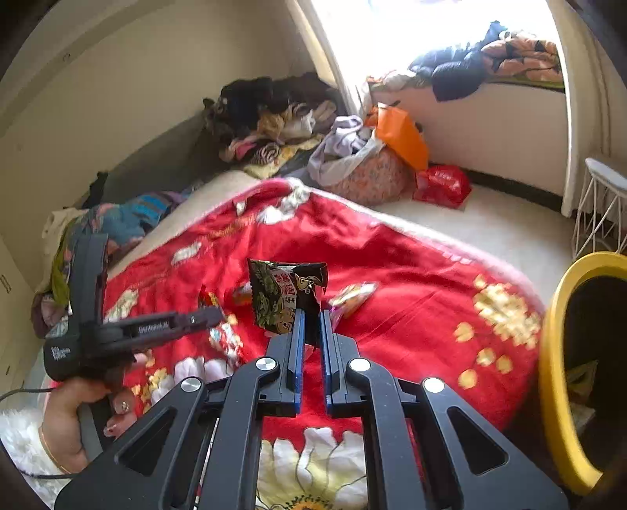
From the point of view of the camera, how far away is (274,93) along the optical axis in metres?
1.310

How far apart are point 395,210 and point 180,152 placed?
1809mm

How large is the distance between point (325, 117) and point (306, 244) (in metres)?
1.549

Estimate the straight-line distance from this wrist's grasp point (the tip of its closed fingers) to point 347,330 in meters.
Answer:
0.104

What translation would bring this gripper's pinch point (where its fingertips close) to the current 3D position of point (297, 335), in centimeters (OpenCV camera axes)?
(-0.7, -0.4, -3.1)

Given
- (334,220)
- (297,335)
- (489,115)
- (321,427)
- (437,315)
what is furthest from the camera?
(489,115)

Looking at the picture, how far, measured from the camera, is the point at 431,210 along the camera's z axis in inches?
46.22

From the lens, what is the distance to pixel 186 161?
5.818ft

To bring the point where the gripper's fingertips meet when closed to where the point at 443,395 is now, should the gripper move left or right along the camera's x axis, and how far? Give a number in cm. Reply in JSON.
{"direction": "right", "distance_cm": 3.9}

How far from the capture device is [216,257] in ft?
1.528

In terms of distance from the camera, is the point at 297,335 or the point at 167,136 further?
the point at 167,136

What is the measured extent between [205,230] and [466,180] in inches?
54.11

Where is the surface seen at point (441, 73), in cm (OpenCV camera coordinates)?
(68.9, -98.4, 86.4)

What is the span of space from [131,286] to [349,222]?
0.605 metres

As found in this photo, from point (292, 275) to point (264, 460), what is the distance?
15.4cm

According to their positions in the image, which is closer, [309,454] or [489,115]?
[309,454]

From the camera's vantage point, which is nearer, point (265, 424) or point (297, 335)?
point (297, 335)

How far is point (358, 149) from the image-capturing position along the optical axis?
126.6 cm

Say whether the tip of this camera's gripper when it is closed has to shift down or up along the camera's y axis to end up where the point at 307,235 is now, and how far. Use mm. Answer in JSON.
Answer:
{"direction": "up", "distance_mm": 70}

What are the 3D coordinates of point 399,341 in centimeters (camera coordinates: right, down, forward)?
(7.6, 7.3, 19.2)

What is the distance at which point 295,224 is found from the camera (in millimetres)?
440

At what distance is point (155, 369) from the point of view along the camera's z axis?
0.833 feet

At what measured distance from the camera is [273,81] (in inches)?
53.00

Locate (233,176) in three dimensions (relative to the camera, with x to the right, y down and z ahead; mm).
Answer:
(-471, -487, 1336)

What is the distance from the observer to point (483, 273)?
21.0 cm

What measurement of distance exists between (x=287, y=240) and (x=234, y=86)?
1.701m

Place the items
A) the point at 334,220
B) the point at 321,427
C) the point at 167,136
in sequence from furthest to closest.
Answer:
the point at 167,136 > the point at 334,220 > the point at 321,427
